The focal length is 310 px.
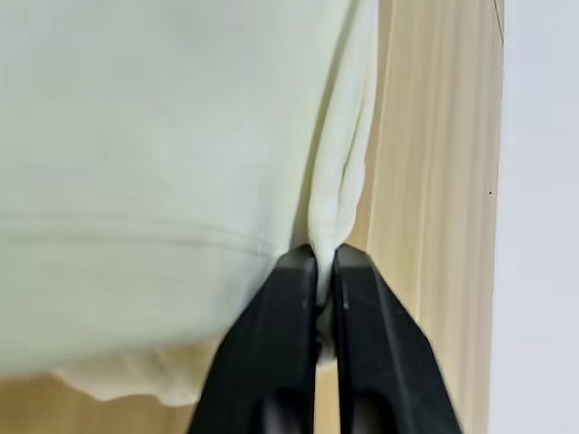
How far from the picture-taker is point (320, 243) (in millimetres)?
82

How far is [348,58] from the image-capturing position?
11.7 centimetres

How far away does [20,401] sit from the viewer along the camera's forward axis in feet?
0.33

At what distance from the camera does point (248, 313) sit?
0.210 ft

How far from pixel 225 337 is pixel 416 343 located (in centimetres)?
3.7

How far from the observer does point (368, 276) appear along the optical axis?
0.07m

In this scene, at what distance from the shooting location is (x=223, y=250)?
3.32 inches

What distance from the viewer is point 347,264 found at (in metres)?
0.07

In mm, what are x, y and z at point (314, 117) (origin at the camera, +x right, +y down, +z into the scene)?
(9, -34, 106)

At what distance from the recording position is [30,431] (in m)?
0.10

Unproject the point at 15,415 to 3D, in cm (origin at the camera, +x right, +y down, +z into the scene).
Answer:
(-9.0, 6.5, 10.0)

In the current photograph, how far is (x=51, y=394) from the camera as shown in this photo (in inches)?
4.03

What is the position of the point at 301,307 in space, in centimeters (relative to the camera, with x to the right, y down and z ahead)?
(0.2, 1.9, 6.4)
